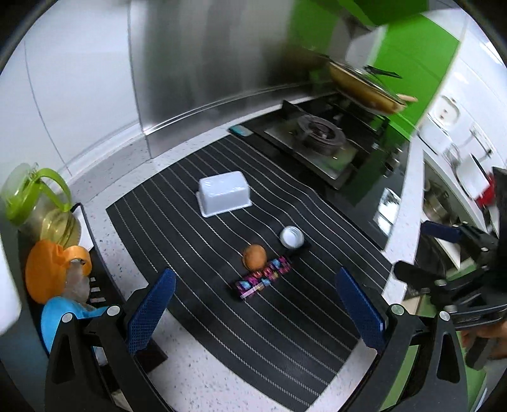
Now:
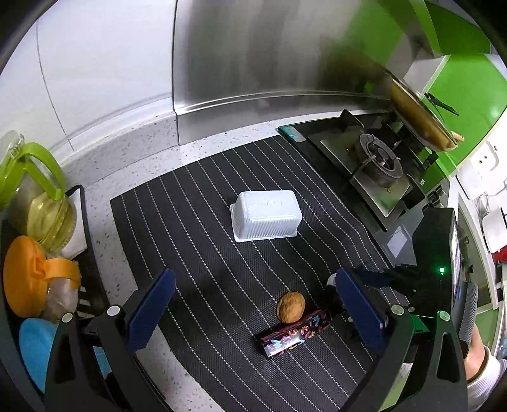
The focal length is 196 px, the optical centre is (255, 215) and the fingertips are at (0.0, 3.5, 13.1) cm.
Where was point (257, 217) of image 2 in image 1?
[214, 193]
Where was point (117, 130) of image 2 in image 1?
[102, 155]
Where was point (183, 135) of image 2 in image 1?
[154, 150]
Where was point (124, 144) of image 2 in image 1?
[109, 165]
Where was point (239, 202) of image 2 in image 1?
[200, 187]
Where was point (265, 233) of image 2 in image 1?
[224, 206]
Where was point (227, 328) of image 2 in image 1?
[208, 282]
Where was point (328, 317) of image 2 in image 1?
[286, 260]
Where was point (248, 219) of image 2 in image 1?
[207, 196]
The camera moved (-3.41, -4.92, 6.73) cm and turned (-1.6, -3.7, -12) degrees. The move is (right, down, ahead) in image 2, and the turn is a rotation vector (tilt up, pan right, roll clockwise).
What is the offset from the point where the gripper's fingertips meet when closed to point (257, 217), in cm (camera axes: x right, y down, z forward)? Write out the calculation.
Same point in image 1: (214, 193)
Lens distortion: small
Corrected for the turn = (214, 193) rotated by (1.6, 3.7, 12) degrees = (233, 181)
Parallax in y = 181 - 217 = -36 px
Pixels from centre = 181 - 215 = -34 px
Depth = (focal length * move down - pixels from centre * move ahead) / parallax = (196 * (-4.92) - (-34) * 6.73) / (-36) = (-964.32 - (-228.82)) / (-36) = -735.5 / (-36) = 20.4 cm
Right of the camera = (x - centre x) * depth / focal length = (257 - 255) * 20.4 / 196 = 0.2 cm
Down from the camera = (y - centre y) * depth / focal length = (217 - 215) * 20.4 / 196 = 0.2 cm
From the fingertips = (right, down, depth) - fingertips = (0.2, 0.2, 20.4) - (0.0, 3.5, 13.1) = (0.2, -3.3, 7.3) cm
Would the fingertips close on that exact spot? no
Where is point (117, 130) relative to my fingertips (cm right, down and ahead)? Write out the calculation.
Same point in image 1: (102, 155)
Lens distortion: too large to triangulate
Depth ~ 19.0 cm
Right of the camera ~ -18.1 cm
Down from the camera ~ -11.1 cm
From the fingertips = (right, down, depth) - fingertips = (-18.1, -11.1, 19.0) - (0.0, 3.5, 13.1) = (-18.1, -14.6, 5.9) cm
Would the fingertips close on that exact spot? no
